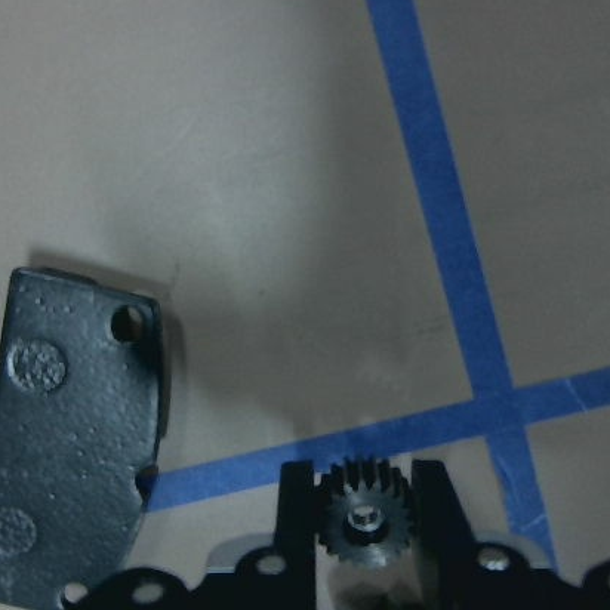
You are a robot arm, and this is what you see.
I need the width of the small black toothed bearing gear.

1.9 cm

